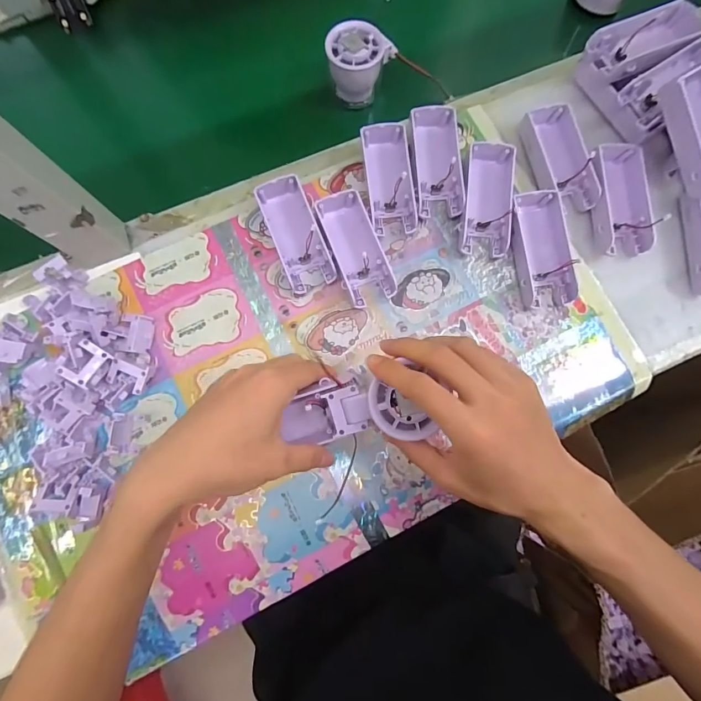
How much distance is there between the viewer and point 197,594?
1.112 feet

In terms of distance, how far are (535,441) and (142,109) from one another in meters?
0.66

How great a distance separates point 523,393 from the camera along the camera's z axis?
0.25m

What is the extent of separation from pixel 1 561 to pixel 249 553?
20.9cm

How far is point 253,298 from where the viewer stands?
381 millimetres

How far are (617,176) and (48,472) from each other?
0.60 m

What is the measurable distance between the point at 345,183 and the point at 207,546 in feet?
1.20

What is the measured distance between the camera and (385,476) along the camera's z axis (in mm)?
355

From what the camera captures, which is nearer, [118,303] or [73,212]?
[73,212]

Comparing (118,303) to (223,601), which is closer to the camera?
(223,601)

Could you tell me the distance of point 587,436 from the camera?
0.57m

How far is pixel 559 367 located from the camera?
1.223 ft

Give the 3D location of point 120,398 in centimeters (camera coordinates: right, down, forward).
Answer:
(-20.3, 4.2, 34.8)

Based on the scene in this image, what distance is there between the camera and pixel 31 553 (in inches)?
13.36

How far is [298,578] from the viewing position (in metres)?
0.35

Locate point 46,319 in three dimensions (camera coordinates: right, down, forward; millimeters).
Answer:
(-274, -28, 356)

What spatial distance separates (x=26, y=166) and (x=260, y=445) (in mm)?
247

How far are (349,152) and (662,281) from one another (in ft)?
1.13

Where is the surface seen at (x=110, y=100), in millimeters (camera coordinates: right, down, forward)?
(-330, -343, 543)

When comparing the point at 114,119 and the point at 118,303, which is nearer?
the point at 118,303

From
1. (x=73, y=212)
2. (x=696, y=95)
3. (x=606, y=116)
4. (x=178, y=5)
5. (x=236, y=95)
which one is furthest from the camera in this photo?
(x=236, y=95)

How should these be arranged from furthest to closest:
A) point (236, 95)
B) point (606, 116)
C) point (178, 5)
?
point (236, 95) → point (178, 5) → point (606, 116)

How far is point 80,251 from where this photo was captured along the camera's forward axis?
34.9 centimetres
